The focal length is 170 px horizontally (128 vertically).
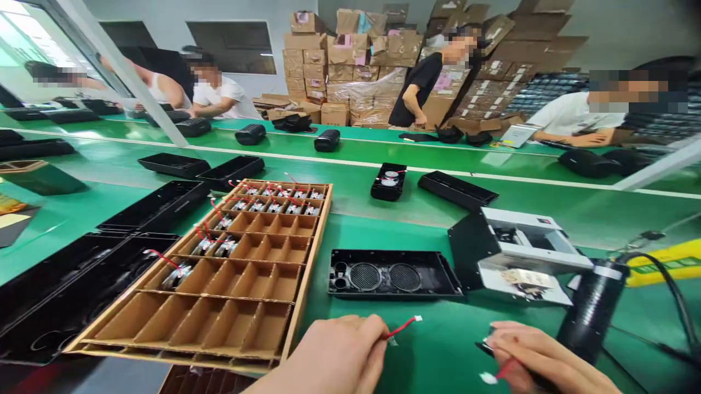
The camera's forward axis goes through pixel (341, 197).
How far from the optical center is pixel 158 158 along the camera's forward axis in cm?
76.3

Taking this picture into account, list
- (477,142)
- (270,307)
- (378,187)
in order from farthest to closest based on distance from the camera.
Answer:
(477,142)
(378,187)
(270,307)

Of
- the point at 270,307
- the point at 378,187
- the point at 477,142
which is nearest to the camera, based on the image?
the point at 270,307

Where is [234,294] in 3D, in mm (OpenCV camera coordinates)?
(-171, 206, 274)

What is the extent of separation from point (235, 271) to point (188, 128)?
126.0cm

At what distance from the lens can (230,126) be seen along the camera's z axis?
159.5cm

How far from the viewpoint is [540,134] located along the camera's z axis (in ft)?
3.922

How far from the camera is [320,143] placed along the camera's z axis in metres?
0.878

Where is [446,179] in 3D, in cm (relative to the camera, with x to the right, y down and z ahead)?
(39.4, -9.2, 64.5)

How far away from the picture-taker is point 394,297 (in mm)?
325

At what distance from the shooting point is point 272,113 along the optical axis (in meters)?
3.114

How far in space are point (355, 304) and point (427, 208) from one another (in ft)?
1.415

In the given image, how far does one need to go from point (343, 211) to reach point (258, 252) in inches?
10.58

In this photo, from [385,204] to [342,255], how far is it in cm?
29.2

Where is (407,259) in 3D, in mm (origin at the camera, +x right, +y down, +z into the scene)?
(148, 185, 385)

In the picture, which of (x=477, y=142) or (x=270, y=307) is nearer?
(x=270, y=307)

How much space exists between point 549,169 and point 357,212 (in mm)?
1328

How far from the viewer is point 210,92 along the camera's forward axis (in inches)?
58.72

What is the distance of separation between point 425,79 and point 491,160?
0.927 m

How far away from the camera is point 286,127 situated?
116.7 centimetres

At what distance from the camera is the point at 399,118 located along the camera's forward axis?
1.614 meters

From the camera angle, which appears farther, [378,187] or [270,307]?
[378,187]
